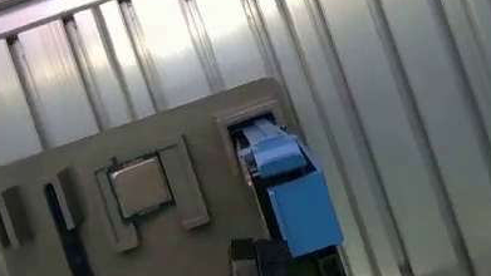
**How wide must the gripper open to fit around the square silver processor chip @ <142, 191>?
1. 0.020 m 2. 0.032 m 3. 0.008 m 4. 0.012 m**
2. 0.032 m

**What's the camera's distance to the square silver processor chip @ <142, 191>?
1. 0.316 m 2. 0.595 m**
1. 0.316 m

